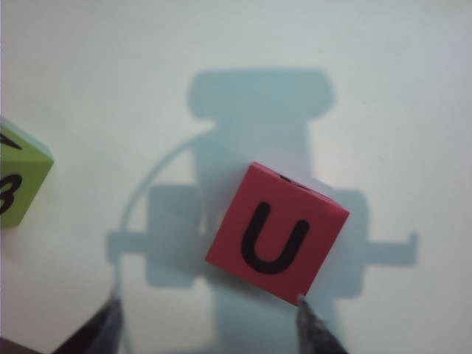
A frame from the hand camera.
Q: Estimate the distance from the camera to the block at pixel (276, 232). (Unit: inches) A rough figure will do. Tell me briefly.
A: Approximately 6 inches.
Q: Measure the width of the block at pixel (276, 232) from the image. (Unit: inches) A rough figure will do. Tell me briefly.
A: That'd be about 2 inches.
